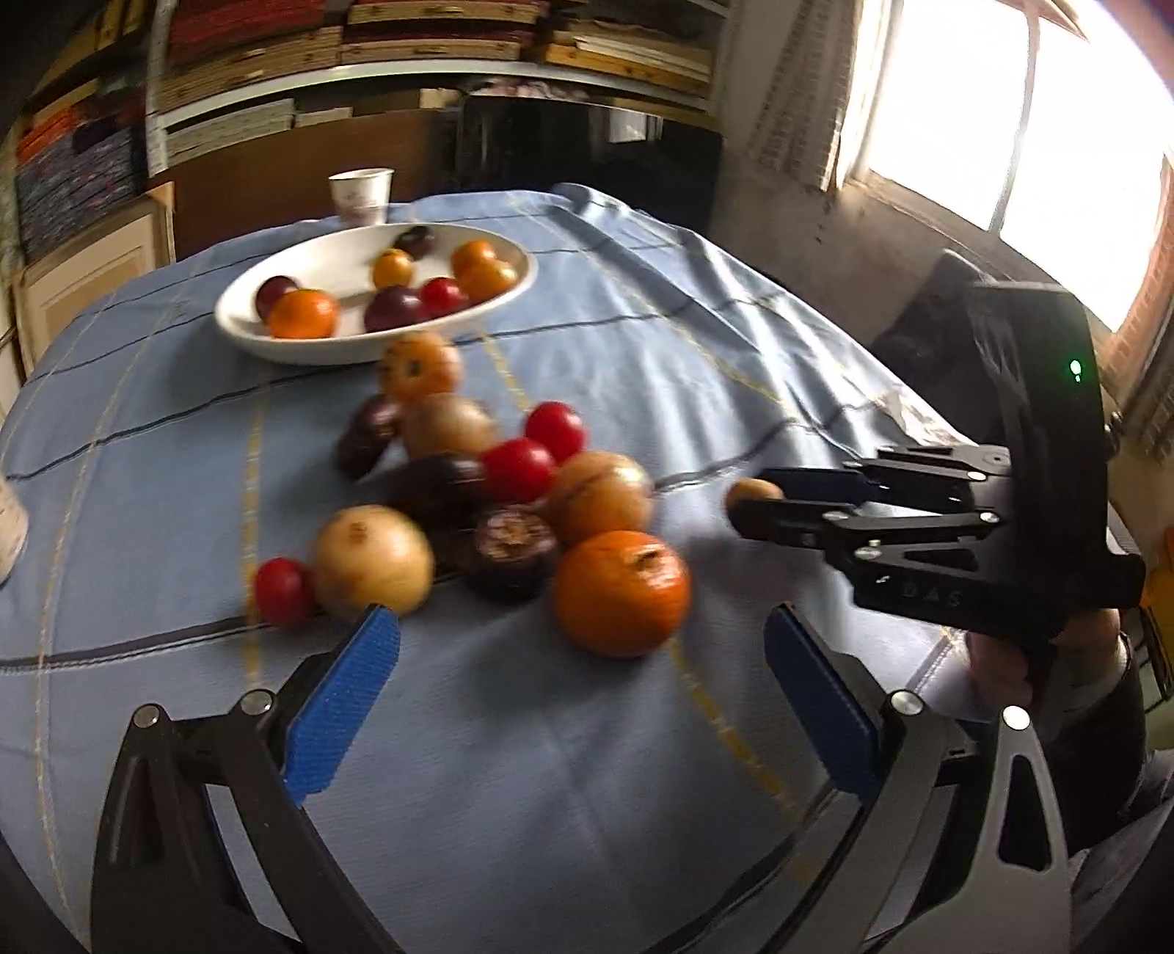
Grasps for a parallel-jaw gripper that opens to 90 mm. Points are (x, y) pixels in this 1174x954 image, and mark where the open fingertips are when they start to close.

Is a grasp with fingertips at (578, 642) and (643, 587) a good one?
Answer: No

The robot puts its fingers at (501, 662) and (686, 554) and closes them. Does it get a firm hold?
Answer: Yes

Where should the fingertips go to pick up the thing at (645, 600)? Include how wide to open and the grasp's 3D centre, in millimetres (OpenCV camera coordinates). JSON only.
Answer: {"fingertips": [[526, 588], [702, 638]], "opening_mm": 69, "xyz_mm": [12, 48, 161]}

